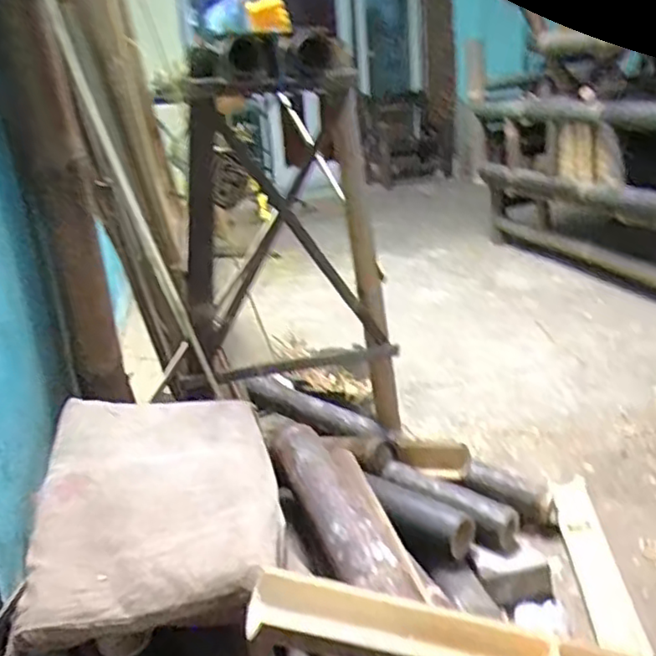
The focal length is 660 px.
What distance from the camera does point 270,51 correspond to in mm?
1157

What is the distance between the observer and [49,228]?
1160 mm

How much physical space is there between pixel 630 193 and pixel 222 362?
148.3 cm

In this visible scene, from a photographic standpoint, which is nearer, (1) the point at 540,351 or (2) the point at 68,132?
(2) the point at 68,132

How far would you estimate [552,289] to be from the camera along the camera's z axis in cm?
241.5

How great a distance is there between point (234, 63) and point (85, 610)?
847 millimetres

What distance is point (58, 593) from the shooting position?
0.749 m

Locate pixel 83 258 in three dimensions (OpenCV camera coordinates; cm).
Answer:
(-45.2, -12.9, 122.8)

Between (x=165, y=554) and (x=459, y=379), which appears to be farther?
(x=459, y=379)

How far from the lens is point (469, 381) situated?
72.61 inches

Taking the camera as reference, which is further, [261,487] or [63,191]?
[63,191]

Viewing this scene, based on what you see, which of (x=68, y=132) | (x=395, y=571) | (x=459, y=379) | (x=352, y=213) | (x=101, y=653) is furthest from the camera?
(x=459, y=379)

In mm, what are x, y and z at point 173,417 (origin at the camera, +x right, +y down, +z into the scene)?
(-239, 139, 1031)

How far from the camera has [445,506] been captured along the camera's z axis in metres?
1.121

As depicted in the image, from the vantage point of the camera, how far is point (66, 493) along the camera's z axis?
2.840 feet

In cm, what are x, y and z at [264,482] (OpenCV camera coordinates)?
(-8.4, 20.4, 87.9)

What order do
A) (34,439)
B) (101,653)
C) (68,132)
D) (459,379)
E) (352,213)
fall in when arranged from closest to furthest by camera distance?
(101,653) → (34,439) → (68,132) → (352,213) → (459,379)

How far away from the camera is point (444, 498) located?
45.05 inches

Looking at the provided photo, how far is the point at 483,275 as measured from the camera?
8.900ft

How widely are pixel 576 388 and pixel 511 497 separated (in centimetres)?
62.4

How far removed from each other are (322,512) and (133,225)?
697 millimetres

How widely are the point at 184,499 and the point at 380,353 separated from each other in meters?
0.628

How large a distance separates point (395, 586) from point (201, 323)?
0.599 metres
